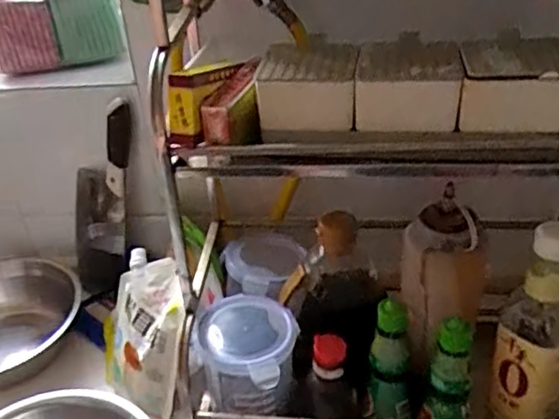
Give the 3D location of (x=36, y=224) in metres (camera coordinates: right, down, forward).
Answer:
(-0.372, 0.022, 0.905)

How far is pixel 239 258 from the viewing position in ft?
2.324

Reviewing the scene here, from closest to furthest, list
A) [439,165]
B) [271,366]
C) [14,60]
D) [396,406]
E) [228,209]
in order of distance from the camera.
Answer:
[439,165] < [271,366] < [396,406] < [228,209] < [14,60]

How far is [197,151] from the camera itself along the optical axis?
0.510m

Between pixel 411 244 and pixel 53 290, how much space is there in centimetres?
54.7

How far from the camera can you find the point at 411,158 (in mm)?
503

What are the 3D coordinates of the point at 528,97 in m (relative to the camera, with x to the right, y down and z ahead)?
(0.184, -0.083, 0.472)

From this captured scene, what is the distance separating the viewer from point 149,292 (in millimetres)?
687

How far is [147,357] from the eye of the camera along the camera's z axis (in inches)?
26.27

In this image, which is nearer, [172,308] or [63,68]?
[172,308]

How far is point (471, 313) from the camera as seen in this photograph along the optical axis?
2.005ft

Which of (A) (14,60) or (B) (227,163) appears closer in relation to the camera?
(B) (227,163)

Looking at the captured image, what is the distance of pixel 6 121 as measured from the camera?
81.0 centimetres

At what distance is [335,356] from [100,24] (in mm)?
511

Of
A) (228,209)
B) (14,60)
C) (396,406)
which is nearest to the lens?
(396,406)

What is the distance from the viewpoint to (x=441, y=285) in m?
0.594

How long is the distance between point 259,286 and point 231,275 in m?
0.042

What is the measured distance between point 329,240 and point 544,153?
214 millimetres

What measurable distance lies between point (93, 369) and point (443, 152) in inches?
21.42

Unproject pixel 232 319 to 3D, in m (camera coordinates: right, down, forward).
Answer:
(-0.050, 0.118, 0.647)

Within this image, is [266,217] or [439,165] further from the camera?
[266,217]

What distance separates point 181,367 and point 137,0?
0.406 meters

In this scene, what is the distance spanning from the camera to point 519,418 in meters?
0.621
